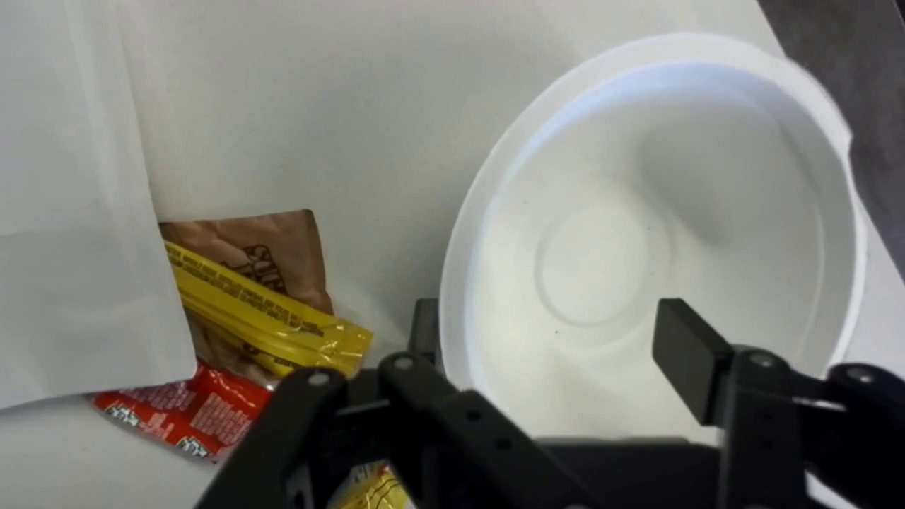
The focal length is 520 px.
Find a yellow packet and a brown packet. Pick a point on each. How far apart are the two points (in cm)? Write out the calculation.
Yellow packet: pixel (290, 336), depth: about 16.4 cm
Brown packet: pixel (265, 246), depth: about 16.4 cm
Offset across the image: about 3.0 cm
Depth offset = 16.4 - 16.4 = 0.0 cm
Straight-line distance = sqrt(offset across the image^2 + depth offset^2) = sqrt(3.0^2 + 0.0^2) = 3.0 cm
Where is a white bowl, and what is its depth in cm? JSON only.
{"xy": [664, 189], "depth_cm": 21.1}
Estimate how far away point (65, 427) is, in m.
0.17
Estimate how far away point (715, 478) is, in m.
0.09
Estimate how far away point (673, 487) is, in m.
0.09
